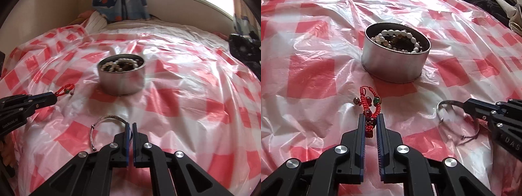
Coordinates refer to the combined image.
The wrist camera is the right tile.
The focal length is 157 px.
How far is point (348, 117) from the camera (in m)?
0.157
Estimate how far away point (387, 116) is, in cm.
17.4
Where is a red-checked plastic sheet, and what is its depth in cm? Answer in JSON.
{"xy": [272, 71], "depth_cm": 15.9}
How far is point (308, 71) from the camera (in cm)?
16.9
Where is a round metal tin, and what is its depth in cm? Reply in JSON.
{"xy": [395, 52], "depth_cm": 18.4}
